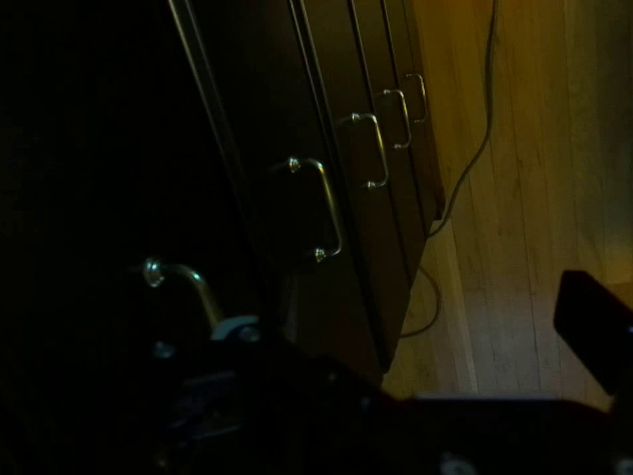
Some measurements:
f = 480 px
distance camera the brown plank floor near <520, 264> approximately 135.4 centimetres
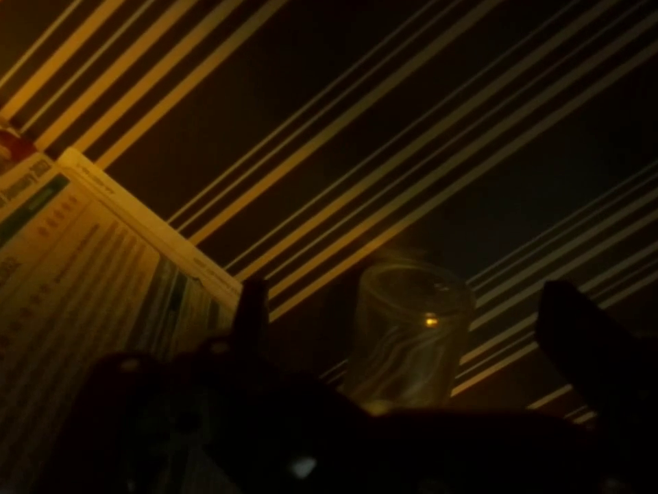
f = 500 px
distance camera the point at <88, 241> approximately 15.5 centimetres
